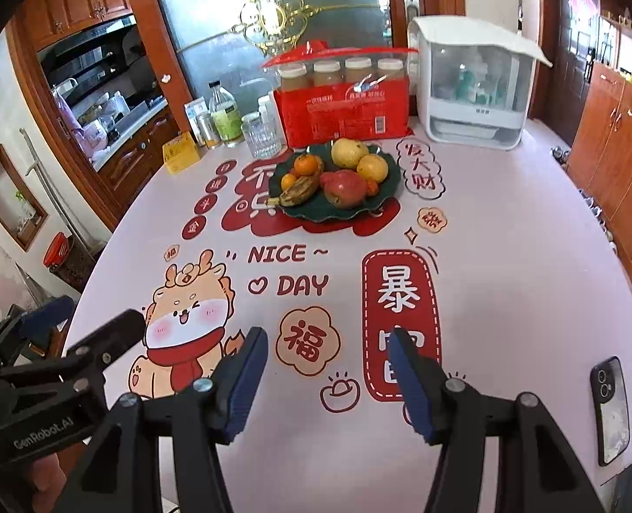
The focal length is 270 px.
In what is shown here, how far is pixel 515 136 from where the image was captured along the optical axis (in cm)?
44.9

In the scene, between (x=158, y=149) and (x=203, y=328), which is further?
(x=158, y=149)

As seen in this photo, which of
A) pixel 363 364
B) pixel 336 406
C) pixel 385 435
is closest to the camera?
pixel 385 435

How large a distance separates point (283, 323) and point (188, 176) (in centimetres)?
51.5

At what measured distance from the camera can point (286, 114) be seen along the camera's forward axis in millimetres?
516

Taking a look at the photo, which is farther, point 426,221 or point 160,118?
point 160,118

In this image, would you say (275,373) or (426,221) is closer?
(275,373)

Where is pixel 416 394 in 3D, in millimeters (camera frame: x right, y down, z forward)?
(36, 50, 82)

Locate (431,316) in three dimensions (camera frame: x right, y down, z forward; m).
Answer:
(0.143, 0.075, 0.303)

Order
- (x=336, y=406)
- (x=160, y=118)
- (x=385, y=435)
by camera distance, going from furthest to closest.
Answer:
1. (x=160, y=118)
2. (x=336, y=406)
3. (x=385, y=435)

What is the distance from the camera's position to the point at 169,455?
24.0 centimetres

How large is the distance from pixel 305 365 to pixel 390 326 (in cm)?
11.2

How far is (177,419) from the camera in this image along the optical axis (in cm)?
6.4

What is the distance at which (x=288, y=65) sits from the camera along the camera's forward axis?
44.3cm

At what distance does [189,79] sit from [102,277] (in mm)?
609

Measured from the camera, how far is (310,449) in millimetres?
236

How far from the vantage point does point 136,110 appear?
4.193ft

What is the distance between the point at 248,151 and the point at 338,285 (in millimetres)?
464

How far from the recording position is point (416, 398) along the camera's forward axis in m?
0.082

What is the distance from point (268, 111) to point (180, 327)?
53.6 centimetres

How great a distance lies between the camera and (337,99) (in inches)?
18.90

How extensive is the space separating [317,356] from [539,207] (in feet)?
1.568

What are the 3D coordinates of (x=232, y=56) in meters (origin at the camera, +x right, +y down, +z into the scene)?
(-0.241, -0.559, 0.568)
